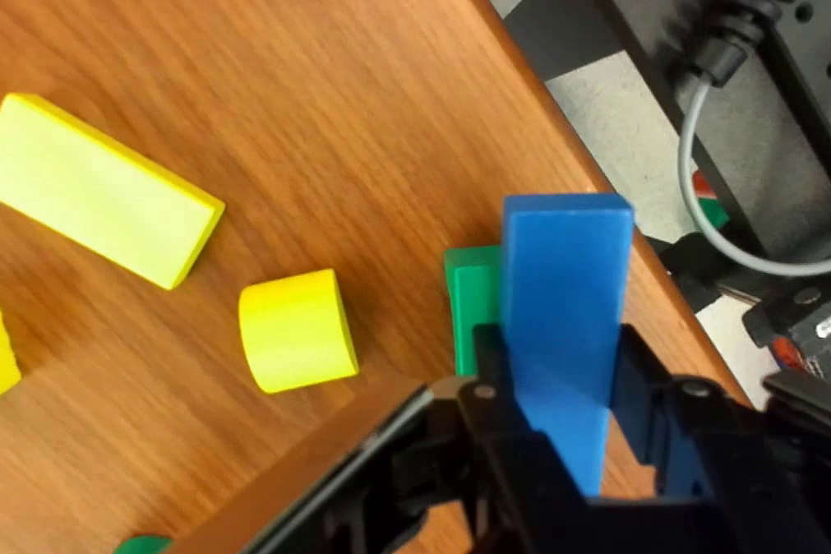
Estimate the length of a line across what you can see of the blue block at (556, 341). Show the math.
True size ~ 3.0 cm
Edges: (504, 339), (617, 345)
Size in the image = sqrt((617 - 504)**2 + (345 - 339)**2) = 113 px
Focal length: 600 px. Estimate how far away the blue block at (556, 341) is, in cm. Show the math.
Distance = focal length * true size / size in the image = 600 * 3.0 / 113 = 15.9 cm
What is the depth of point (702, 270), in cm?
31.0
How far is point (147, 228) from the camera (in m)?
0.186
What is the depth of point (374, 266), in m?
0.210
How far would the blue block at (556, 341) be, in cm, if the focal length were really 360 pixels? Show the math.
Distance = focal length * true size / size in the image = 360 * 3.0 / 113 = 9.6 cm
